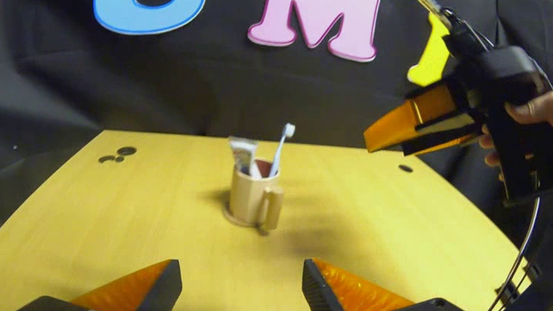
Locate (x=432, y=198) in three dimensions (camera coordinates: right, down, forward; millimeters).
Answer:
(445, 134, 594)

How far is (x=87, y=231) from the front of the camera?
292 millimetres

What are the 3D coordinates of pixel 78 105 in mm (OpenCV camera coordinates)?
(-543, -160, 515)

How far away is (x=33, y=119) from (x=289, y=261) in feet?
2.443

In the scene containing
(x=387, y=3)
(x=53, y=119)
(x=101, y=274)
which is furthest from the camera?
(x=387, y=3)

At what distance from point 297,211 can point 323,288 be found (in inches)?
13.94

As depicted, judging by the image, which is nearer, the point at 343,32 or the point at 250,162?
the point at 250,162

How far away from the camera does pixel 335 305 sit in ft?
0.308

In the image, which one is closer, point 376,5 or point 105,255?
point 105,255

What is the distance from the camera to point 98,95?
527 millimetres

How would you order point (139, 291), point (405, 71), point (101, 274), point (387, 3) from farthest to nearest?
1. point (405, 71)
2. point (387, 3)
3. point (101, 274)
4. point (139, 291)

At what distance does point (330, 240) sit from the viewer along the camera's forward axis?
398 millimetres

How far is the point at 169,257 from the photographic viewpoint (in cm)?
30.3

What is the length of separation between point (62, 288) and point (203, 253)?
221 mm

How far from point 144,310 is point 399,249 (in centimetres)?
44.3

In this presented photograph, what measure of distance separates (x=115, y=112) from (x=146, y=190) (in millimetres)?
335

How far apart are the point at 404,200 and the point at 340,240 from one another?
0.872ft

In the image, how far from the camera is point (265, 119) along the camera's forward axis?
696 millimetres

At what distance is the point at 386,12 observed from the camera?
0.545 meters

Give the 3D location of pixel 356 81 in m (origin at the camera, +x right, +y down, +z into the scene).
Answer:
(0.233, -0.236, 0.658)

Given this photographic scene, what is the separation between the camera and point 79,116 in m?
0.535

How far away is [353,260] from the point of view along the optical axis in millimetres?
359

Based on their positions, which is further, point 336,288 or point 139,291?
point 336,288
